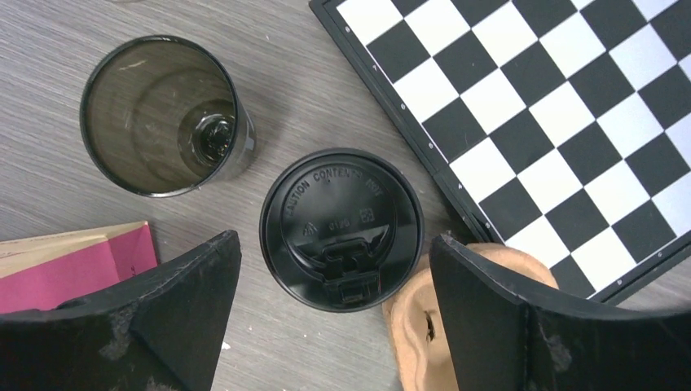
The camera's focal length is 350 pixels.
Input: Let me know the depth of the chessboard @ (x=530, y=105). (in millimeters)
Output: About 259 millimeters
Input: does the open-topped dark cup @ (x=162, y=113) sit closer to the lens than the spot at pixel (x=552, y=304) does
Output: No
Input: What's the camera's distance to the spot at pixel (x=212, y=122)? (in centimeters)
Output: About 28.3 centimeters
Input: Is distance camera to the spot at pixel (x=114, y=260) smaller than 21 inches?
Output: Yes
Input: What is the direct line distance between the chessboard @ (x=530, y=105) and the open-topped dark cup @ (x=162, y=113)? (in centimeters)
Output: About 26.6 centimeters
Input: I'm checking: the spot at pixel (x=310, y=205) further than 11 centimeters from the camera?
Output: Yes
